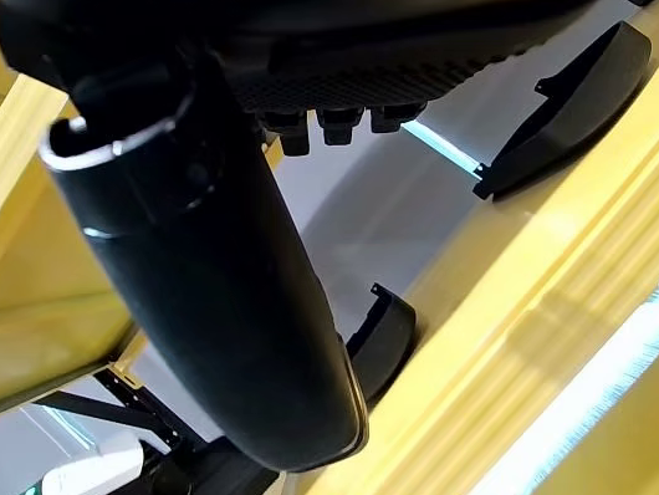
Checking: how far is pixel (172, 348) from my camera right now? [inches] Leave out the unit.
2.4
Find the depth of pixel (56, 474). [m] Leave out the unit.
0.311
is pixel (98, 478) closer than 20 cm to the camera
no
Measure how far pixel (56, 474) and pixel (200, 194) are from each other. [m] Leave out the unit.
0.397
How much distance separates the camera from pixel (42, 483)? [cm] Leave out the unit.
30.9
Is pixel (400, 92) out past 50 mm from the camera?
yes
